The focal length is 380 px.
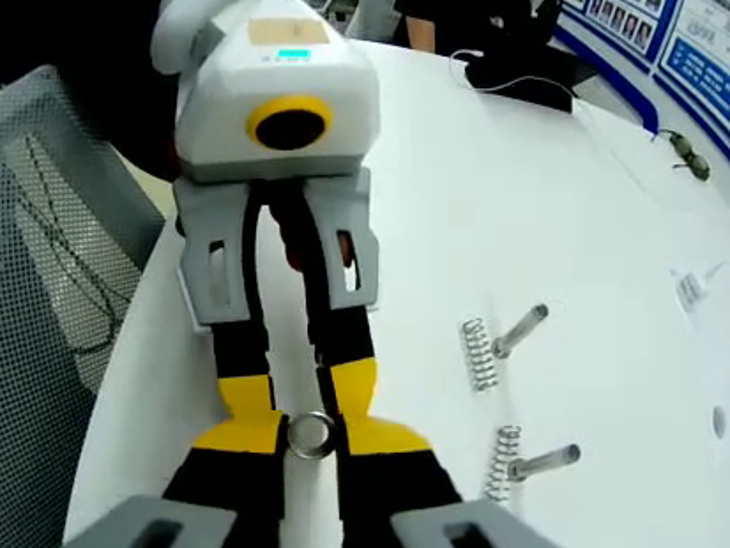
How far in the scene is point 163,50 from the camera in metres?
0.09

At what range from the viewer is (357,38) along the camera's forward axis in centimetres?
102.1

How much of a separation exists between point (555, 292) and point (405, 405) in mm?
180

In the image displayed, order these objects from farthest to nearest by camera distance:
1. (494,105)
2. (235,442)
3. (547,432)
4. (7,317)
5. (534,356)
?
(494,105)
(534,356)
(547,432)
(7,317)
(235,442)

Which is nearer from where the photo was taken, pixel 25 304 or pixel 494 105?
pixel 25 304

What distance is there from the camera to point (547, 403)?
0.24 meters

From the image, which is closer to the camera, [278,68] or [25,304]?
[278,68]

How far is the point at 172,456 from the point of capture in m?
0.18

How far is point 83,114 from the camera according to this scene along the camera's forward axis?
0.603 ft

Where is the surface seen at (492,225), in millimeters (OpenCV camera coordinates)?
(124, -44, 344)

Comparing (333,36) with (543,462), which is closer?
(333,36)

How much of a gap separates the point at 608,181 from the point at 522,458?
442 millimetres

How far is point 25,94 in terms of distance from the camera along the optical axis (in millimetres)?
137

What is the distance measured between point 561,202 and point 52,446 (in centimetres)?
53.2

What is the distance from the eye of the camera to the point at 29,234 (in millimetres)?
159

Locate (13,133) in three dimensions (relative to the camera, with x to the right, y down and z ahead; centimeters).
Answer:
(-21.0, -8.1, 13.7)

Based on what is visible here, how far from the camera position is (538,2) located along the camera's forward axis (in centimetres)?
156.1

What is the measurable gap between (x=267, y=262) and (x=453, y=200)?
0.625ft

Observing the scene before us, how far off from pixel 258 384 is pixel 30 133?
210mm

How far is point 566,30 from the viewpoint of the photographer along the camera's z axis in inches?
105.92

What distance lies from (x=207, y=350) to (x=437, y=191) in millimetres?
255

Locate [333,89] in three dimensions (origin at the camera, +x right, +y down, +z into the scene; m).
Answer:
(-0.008, -0.054, 0.099)

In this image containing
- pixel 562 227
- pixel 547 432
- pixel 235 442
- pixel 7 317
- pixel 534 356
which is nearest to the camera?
pixel 235 442
